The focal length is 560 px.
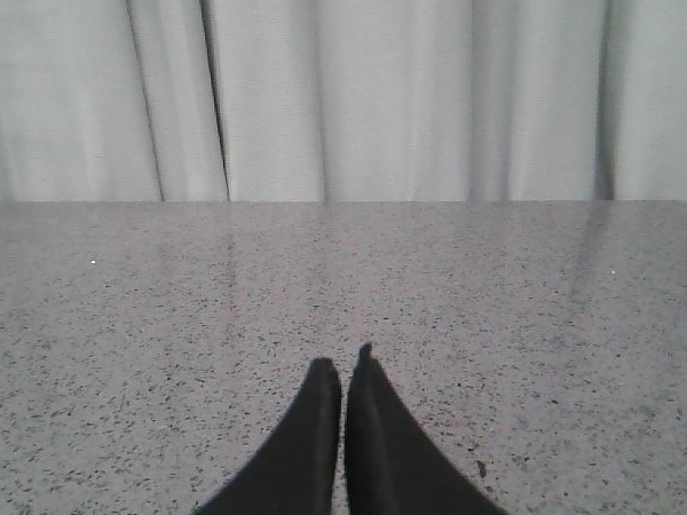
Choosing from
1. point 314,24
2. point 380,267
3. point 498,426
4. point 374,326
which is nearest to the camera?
point 498,426

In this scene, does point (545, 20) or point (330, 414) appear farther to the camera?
point (545, 20)

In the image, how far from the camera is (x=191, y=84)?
0.564m

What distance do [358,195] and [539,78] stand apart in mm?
220

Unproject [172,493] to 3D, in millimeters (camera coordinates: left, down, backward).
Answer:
(68, 94, -231)

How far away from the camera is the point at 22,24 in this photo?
55.4 cm

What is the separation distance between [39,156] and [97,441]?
0.452 meters

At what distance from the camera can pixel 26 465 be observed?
0.248m

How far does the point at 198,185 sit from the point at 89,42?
172 mm

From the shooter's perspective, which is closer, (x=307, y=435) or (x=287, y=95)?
(x=307, y=435)

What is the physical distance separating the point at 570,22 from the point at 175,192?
43.8 cm

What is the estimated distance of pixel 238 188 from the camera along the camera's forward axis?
1.989 feet

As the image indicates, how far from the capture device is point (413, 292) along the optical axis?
0.395m

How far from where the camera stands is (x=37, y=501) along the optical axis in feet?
0.753

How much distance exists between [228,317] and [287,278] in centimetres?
6.8

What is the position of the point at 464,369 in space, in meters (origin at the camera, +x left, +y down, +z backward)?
(-0.065, 0.060, -0.308)

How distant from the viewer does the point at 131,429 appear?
0.879 feet

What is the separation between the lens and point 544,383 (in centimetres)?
29.5

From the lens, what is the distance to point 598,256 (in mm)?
454

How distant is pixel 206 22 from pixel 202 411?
1.381 ft

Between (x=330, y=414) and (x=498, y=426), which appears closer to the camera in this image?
(x=330, y=414)

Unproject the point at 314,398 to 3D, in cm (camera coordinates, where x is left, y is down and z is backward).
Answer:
(0.5, 2.3, -9.4)

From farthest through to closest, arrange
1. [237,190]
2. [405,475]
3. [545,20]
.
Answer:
[237,190] → [545,20] → [405,475]
